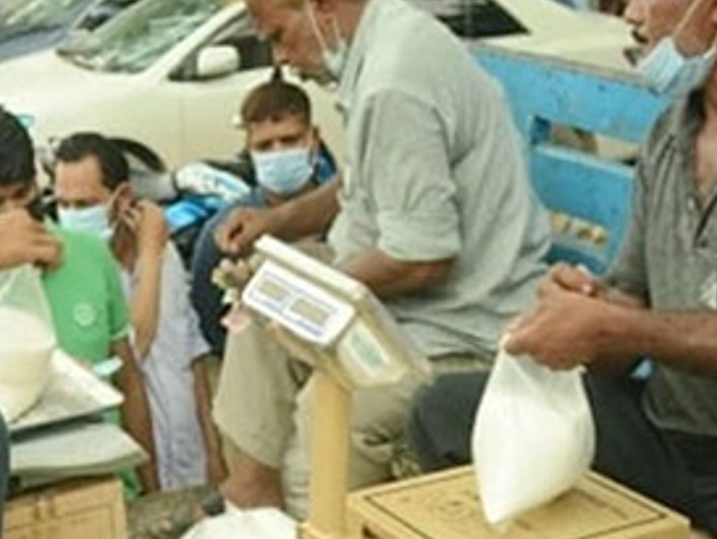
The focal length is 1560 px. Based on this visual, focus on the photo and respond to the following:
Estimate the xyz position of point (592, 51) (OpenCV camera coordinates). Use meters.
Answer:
(1.22, -1.15, 8.52)

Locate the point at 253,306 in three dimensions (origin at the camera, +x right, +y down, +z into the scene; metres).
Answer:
(-0.17, 0.06, 2.55)

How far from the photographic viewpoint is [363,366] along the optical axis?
2431 millimetres

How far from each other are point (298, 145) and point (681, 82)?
1.82 metres

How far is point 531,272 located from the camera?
3.62 m

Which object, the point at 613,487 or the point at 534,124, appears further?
the point at 534,124

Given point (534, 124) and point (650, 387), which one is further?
point (534, 124)

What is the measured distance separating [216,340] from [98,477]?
4.83ft

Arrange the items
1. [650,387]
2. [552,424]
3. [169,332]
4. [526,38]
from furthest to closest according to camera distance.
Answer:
[526,38] → [169,332] → [650,387] → [552,424]

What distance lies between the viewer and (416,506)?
2.73 metres

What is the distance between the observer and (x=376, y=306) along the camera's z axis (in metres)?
2.41

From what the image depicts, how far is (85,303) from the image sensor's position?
3.76 metres

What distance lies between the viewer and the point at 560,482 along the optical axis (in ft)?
8.51

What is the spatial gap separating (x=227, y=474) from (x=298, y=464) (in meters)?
0.53

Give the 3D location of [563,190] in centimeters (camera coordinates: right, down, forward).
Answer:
(52, -20, 411)

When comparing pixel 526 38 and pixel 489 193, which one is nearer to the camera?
pixel 489 193

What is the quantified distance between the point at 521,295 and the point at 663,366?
719 millimetres

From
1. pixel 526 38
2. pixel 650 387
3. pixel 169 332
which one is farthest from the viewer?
pixel 526 38

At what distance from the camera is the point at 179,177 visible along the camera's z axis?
5.69 metres

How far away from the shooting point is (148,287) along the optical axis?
13.6 ft

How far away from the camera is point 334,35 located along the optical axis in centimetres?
369

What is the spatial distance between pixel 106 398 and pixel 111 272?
0.59 m

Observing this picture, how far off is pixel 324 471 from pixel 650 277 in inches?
32.9
